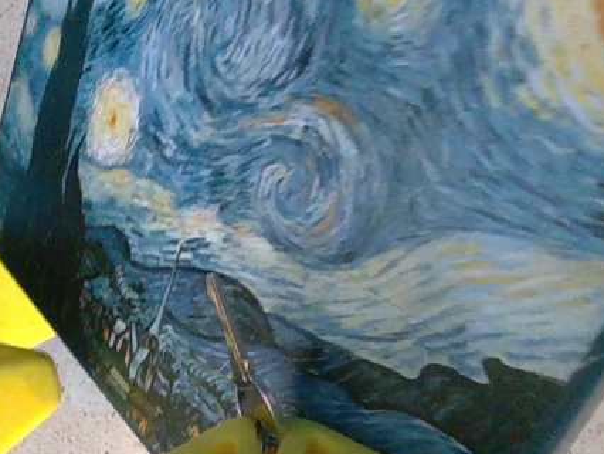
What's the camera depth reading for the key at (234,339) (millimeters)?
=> 101 mm
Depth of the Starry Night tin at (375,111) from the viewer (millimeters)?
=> 86 mm
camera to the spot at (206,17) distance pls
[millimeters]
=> 112 mm
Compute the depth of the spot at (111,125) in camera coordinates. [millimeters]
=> 131 mm
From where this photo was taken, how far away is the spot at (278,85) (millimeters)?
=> 99 mm
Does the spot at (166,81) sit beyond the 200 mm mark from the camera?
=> no
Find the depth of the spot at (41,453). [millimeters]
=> 291 mm
